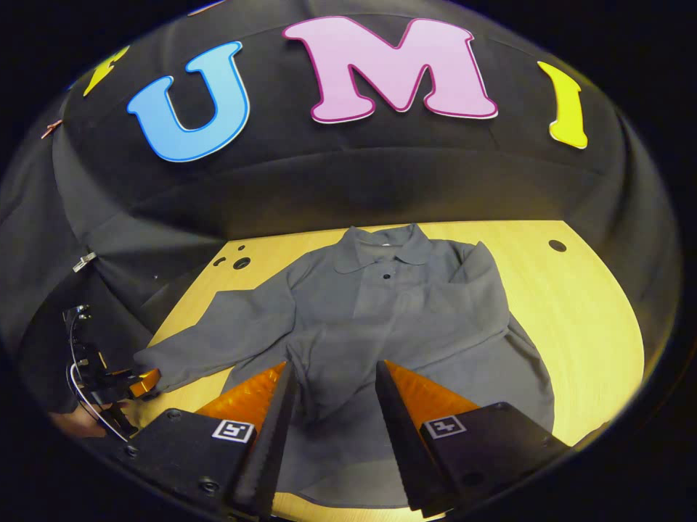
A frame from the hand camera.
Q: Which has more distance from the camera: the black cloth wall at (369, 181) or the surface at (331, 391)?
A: black cloth wall at (369, 181)
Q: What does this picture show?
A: A grey collared garment lies on a light wooden table in front of black cloth with colourful letters, with gripper jaws in the foreground.
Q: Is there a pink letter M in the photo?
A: Yes, there is.
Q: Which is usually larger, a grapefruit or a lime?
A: A grapefruit
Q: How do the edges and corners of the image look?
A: Dark, with a curved fisheye look
